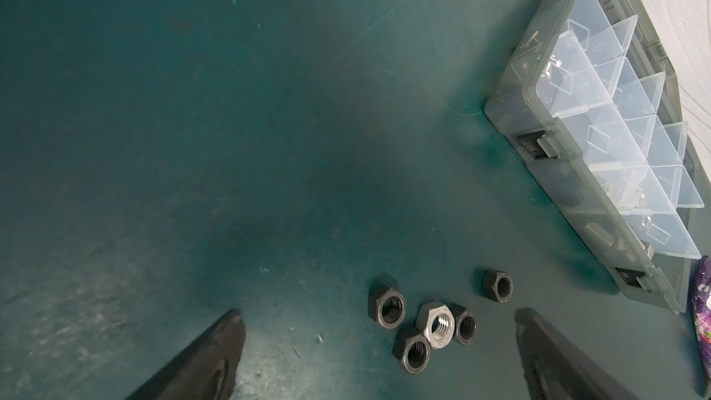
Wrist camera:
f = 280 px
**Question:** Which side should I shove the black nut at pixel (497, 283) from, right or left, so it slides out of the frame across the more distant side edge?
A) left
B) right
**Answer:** B)

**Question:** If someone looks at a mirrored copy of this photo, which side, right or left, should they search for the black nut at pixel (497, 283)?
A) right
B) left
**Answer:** B)

